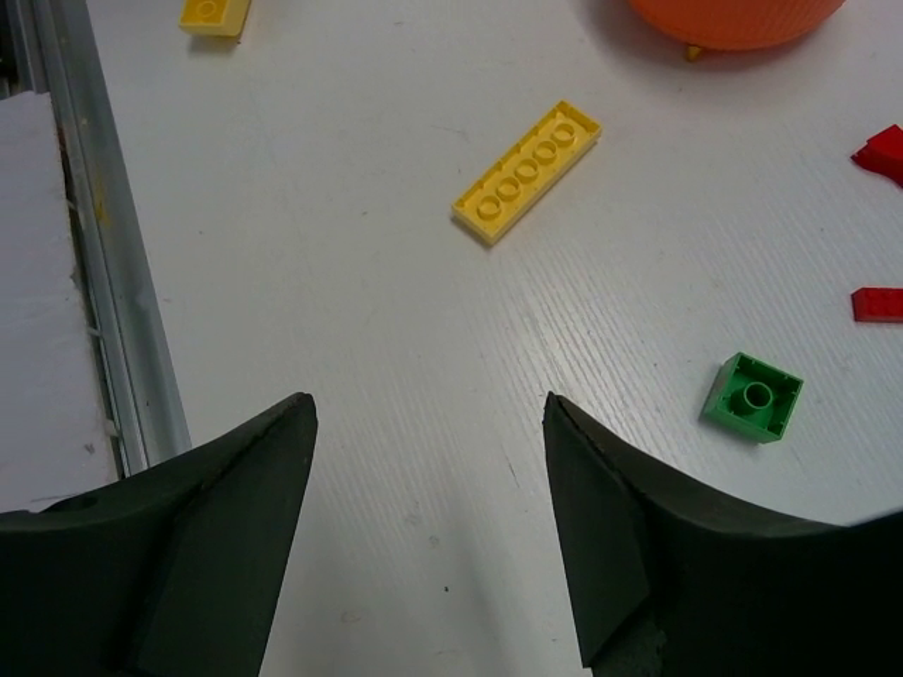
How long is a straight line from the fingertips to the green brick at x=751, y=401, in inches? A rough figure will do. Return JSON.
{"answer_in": 8}

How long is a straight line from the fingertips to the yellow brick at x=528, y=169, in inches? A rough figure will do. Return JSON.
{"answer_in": 8}

